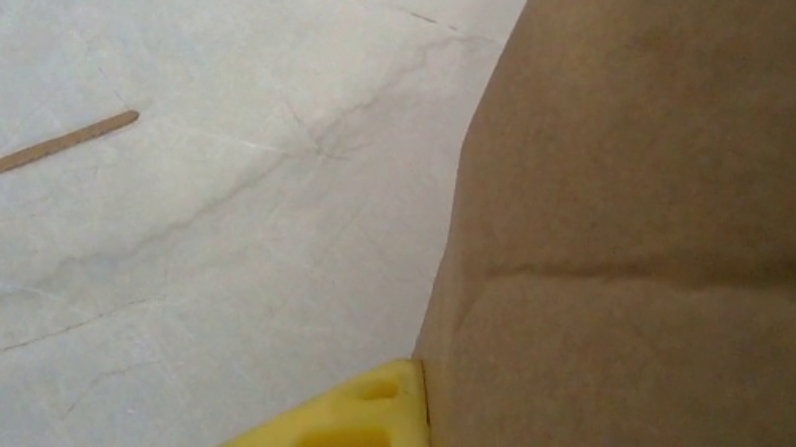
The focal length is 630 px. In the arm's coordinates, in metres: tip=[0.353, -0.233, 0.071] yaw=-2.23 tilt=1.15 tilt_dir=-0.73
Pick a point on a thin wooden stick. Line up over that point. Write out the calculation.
Thin wooden stick: pixel (62, 142)
Going straight down, the gripper lands at: (448, 394)
Error right in the image ≈ -0.101 m
Error up in the image ≈ 0.083 m
Image right, in the arm's axes = (cos(yaw), sin(yaw)) = (cos(-2.23), sin(-2.23)) = (-0.612, -0.790)
Image up, in the arm's axes = (-sin(yaw), cos(yaw)) = (0.790, -0.612)
Move = error right × image right + error up × image up = -0.101 × (-0.612, -0.790) + 0.083 × (0.790, -0.612) = (0.127, 0.029) m
Goal = tip + move = (0.353, -0.233) + (0.127, 0.029) = (0.480, -0.204) m
Length of the move = √(0.127² + 0.029²) = 0.130 m
Lined up already (within 0.02 m)? 0.130 ≥ 0.02, so no
